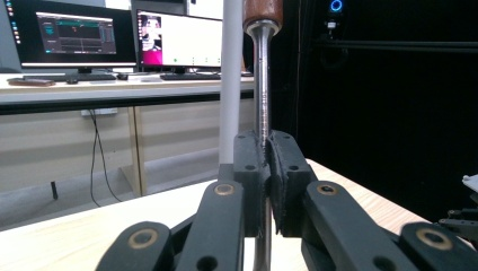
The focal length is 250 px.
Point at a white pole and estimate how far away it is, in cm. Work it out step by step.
Location: (231, 85)
Edge pixels: (221, 81), (240, 82)
Size in the image = sqrt((240 - 221)**2 + (82 - 81)**2) = 19 px
Real size ~ 1.8 cm
Depth = focal length * real size / size in the image = 250 * 1.8 / 19 = 23.7 cm
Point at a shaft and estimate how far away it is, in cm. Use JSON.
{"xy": [260, 85], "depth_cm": 11.1}
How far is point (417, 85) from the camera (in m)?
1.058
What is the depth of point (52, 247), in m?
0.390
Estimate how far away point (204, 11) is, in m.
3.507
